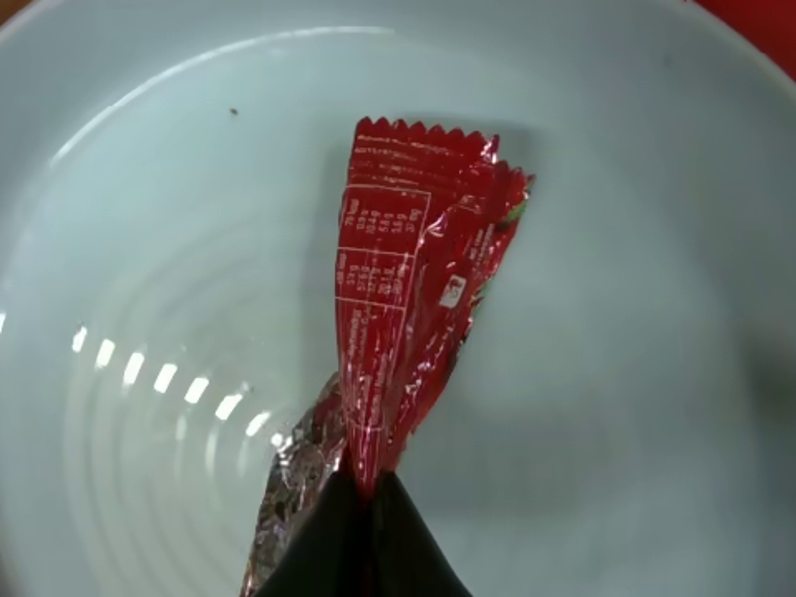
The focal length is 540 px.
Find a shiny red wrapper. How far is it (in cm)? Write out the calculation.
Pixel: (431, 198)
Edge pixels: (386, 468), (447, 132)
Apparent span = sqrt((447 - 386)**2 + (468 - 132)**2) = 341 px
Real span ~ 5.6 cm
Distance = focal length * real span / apparent span = 540 * 5.6 / 341 = 8.9 cm
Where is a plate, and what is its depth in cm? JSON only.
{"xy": [87, 339], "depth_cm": 11.2}
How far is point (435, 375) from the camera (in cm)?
9.1
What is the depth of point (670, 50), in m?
0.088
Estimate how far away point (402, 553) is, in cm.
6.3
